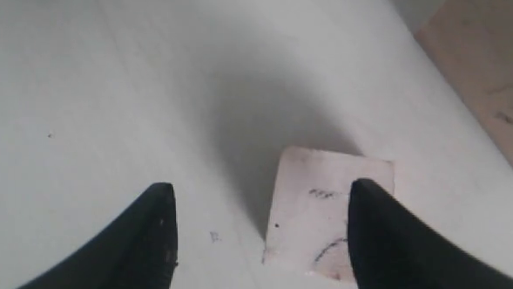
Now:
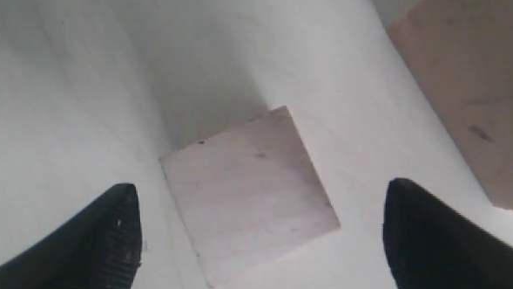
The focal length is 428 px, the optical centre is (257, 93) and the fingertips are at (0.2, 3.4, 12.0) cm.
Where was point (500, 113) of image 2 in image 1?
out of view
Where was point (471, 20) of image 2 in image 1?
[482, 20]
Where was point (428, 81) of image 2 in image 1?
[455, 77]
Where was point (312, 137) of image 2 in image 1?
[361, 134]
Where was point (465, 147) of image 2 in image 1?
[494, 134]
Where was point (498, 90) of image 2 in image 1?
out of view
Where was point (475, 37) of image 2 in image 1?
[487, 34]
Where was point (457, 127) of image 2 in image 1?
[485, 116]
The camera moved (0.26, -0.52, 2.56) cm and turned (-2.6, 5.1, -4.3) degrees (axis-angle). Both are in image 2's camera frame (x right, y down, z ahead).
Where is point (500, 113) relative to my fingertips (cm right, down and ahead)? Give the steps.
Same point in image 1: out of view, so can't triangulate
Depth ≈ 13.0 cm
Right of the camera = (x − centre x) × depth / focal length = (500 − 257) × 13.0 / 428 = 7.4 cm
Down from the camera = (y − centre y) × depth / focal length = (113 − 93) × 13.0 / 428 = 0.6 cm
From the fingertips = (right, down, depth) − fingertips = (7.4, 0.6, 13.0) − (0.2, 3.4, 12.0) = (7.2, -2.8, 1.0) cm
Would the fingertips close on that exact spot? no
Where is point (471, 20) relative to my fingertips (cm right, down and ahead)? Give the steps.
Same point in image 1: (482, 20)
Lens distortion: small
With the camera's turn undone = (482, 20) rotated by (2.6, -5.1, 4.3) degrees = (442, 19)
Parallax in x = 442 − 471 = -29 px
Pixels from centre = 442 − 257 = 185 px
Depth = (focal length × move right − pixels from centre × move ahead) / parallax = (428 × 0.26 − 185 × 2.56) / (-29) = (111.28 − 473.6) / (-29) = -362.32 / (-29) = 12.5 cm
Right of the camera = (x − centre x) × depth / focal length = (471 − 257) × 12.5 / 428 = 6.2 cm
Down from the camera = (y − centre y) × depth / focal length = (20 − 93) × 12.5 / 428 = -2.1 cm
From the fingertips = (right, down, depth) − fingertips = (6.2, -2.1, 12.5) − (0.2, 3.4, 12.0) = (6.0, -5.5, 0.5) cm
Would the fingertips close on that exact spot? no
